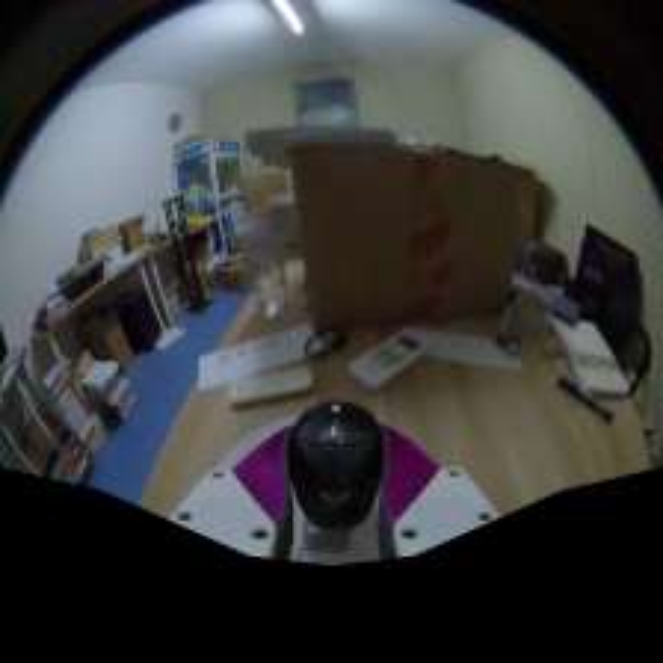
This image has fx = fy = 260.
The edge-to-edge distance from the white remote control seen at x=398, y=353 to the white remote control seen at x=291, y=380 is 2.1 inches.
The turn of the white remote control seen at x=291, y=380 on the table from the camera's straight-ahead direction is 79 degrees.
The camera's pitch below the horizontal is 33 degrees.
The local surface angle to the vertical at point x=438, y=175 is 2 degrees.
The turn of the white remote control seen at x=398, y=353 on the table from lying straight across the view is 40 degrees.
